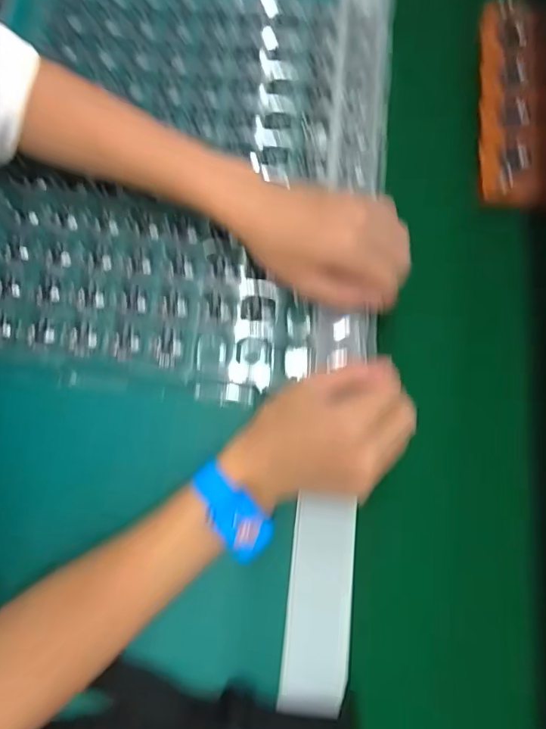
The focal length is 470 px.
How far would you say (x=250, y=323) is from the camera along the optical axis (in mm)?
331

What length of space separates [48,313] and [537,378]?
63.2 centimetres

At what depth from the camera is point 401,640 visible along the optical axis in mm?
409

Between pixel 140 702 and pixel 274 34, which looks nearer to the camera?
pixel 140 702

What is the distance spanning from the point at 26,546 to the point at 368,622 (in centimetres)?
28.0

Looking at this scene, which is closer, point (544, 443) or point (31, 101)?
point (31, 101)

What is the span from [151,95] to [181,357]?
0.227 metres

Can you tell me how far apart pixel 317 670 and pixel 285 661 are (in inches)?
0.85

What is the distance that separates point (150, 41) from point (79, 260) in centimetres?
20.4

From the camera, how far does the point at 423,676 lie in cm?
39.4

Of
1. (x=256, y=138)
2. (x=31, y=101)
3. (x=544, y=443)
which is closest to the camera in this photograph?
(x=31, y=101)

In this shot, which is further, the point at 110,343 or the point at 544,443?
the point at 544,443

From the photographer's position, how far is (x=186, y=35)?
1.269 ft

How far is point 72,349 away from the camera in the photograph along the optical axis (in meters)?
0.345

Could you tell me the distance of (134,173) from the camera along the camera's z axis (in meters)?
0.306

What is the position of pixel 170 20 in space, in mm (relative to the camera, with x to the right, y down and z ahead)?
(-90, -299, 386)

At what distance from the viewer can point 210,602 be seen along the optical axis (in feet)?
1.133

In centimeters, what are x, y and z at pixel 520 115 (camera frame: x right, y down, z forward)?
(20.9, -21.3, 40.1)

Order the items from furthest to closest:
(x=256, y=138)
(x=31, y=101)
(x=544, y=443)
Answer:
(x=544, y=443), (x=256, y=138), (x=31, y=101)

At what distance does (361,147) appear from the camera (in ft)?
1.238

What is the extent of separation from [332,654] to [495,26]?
1.662ft

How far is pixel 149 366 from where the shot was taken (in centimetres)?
34.3

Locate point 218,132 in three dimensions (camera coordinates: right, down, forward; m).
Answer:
(-0.044, -0.184, 0.361)
